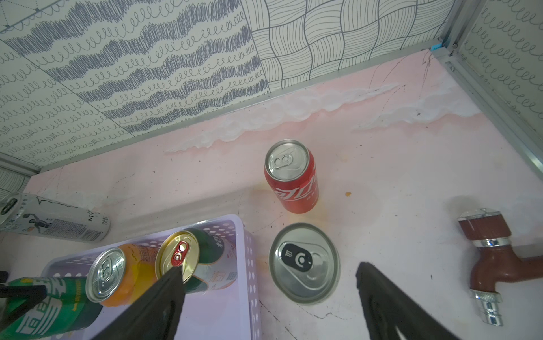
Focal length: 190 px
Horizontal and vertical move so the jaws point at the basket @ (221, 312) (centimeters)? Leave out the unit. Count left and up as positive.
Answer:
7.0, -21.2
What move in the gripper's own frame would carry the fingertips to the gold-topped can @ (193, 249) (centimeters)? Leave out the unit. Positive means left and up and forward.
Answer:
8.4, -8.0, 8.5
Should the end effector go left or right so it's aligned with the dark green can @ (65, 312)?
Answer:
left
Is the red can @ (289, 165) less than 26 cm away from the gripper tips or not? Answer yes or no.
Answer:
yes
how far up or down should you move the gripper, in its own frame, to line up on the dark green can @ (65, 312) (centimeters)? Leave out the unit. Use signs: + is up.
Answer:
-19.5
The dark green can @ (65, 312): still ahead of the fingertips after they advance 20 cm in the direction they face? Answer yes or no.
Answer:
no
